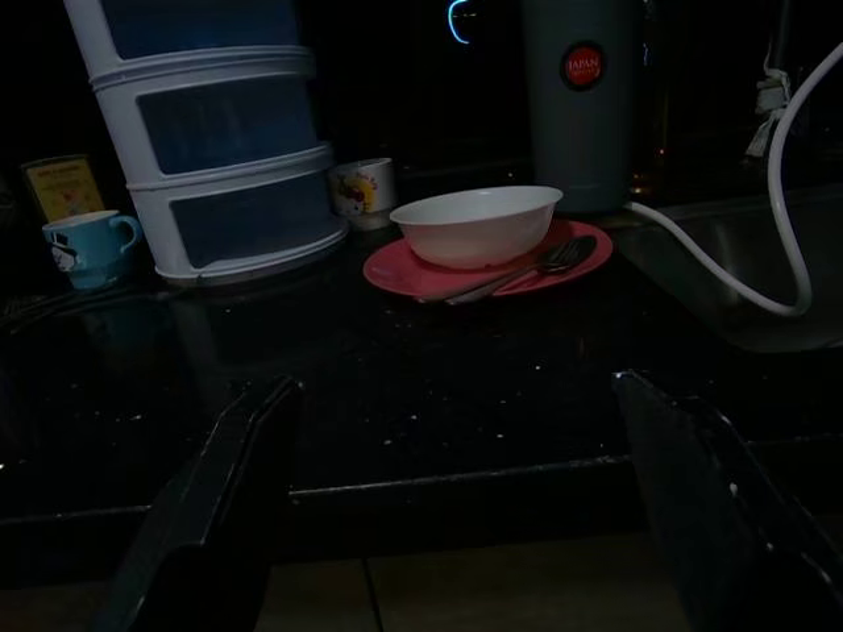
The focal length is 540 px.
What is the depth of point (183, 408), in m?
0.319
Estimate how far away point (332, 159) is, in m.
0.616
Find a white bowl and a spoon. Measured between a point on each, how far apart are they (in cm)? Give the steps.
White bowl: pixel (484, 227), depth ≈ 43.0 cm
Spoon: pixel (560, 257), depth ≈ 45.2 cm
Offset in the image plane ≈ 7.0 cm
Depth offset = 45.2 - 43.0 = 2.2 cm
Distance = sqrt(offset in the image plane^2 + depth offset^2) = sqrt(7.0^2 + 2.2^2) = 7.3 cm
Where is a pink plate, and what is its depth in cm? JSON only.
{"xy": [393, 269], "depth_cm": 49.4}
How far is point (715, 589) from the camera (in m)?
0.071
